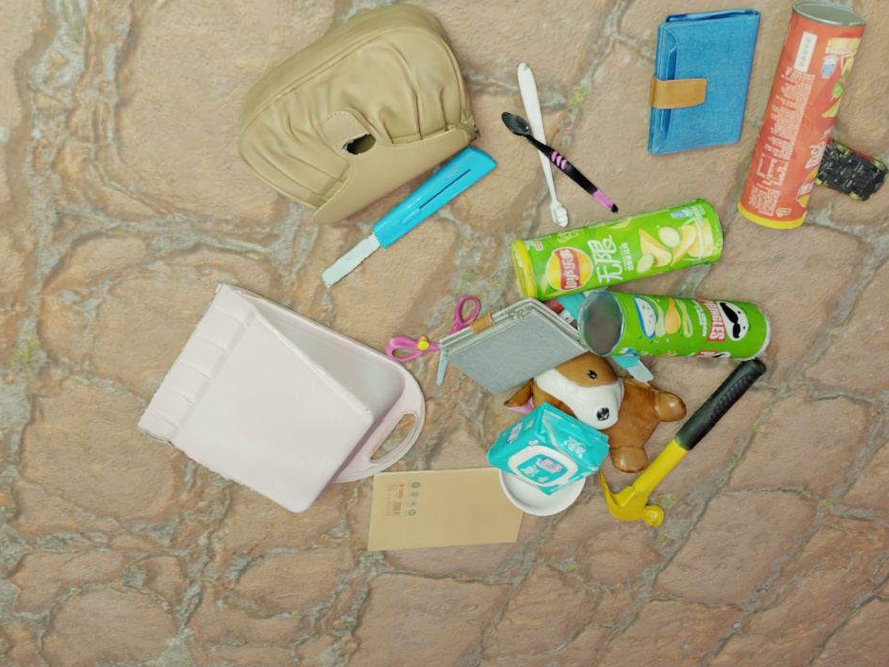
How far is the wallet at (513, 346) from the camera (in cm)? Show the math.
Edges: (461, 372), (564, 319)
Physical size ≈ 12.4 cm
Apparent size = √((564 - 461)² + (372 - 319)²) = 116 px
Focal length ≈ 870 px
Depth = focal length × physical size / apparent size = 870 × 12.4 / 116 = 93.0 cm
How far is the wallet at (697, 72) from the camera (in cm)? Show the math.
Edges: (710, 12), (692, 150)
Physical size ≈ 13.5 cm
Apparent size = √((710 - 692)² + (150 - 12)²) = 139 px
Depth = focal length × physical size / apparent size = 870 × 13.5 / 139 = 84.5 cm
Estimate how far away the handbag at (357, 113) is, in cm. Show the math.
Edges: (252, 170), (453, 51)
Physical size ≈ 20.3 cm
Apparent size = √((453 - 252)² + (170 - 51)²) = 234 px
Depth = focal length × physical size / apparent size = 870 × 20.3 / 234 = 75.5 cm
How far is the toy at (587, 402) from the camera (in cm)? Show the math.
Edges: (517, 390), (647, 464)
Physical size ≈ 17.6 cm
Apparent size = √((647 - 517)² + (464 - 390)²) = 150 px
Depth = focal length × physical size / apparent size = 870 × 17.6 / 150 = 102.1 cm
